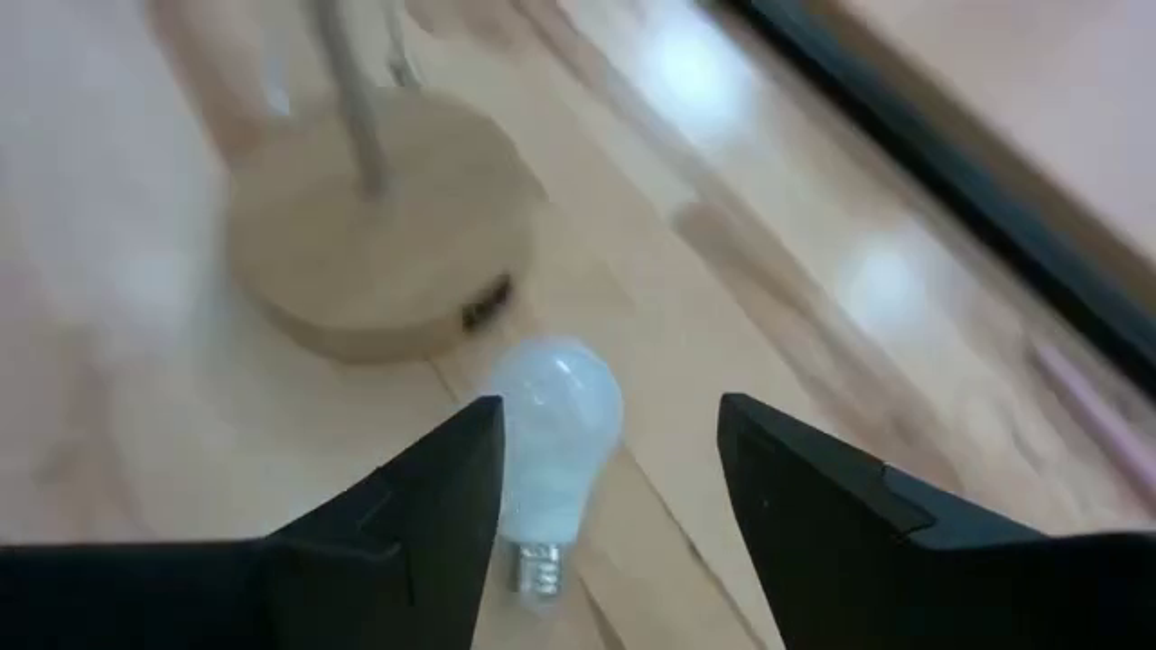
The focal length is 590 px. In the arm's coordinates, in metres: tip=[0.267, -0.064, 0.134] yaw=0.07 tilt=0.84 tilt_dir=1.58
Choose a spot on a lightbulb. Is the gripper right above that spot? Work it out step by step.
Lightbulb: pixel (551, 380)
Where the gripper would land: (579, 522)
Gap right in the image: about -0.012 m
Gap up in the image: about 0.046 m
Image right, in the arm's axes = (cos(yaw), sin(yaw)) = (cos(0.07), sin(0.07)) = (0.998, 0.070)
Image up, in the arm's axes = (-sin(yaw), cos(yaw)) = (-0.070, 0.998)
Move = gap right * image right + gap up * image up = -0.012 * (0.998, 0.070) + 0.046 * (-0.070, 0.998) = (-0.015, 0.045) m
New position = tip + move = (0.267, -0.064) + (-0.015, 0.045) = (0.252, -0.019) m
Distance to move = sqrt((-0.015)^2 + 0.045^2) = 0.047 m
Lined up (within 0.02 m)? 0.047 >= 0.02, so no
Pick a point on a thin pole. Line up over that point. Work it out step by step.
Thin pole: pixel (354, 105)
Where the gripper would land: (579, 522)
Gap right in the image: about -0.092 m
Gap up in the image: about 0.144 m
Image right, in the arm's axes = (cos(yaw), sin(yaw)) = (cos(0.07), sin(0.07)) = (0.998, 0.070)
Image up, in the arm's axes = (-sin(yaw), cos(yaw)) = (-0.070, 0.998)
Move = gap right * image right + gap up * image up = -0.092 * (0.998, 0.070) + 0.144 * (-0.070, 0.998) = (-0.102, 0.137) m
New position = tip + move = (0.267, -0.064) + (-0.102, 0.137) = (0.165, 0.073) m
Distance to move = sqrt((-0.102)^2 + 0.137^2) = 0.171 m
Already lined up (within 0.02 m)? 0.171 >= 0.02, so no
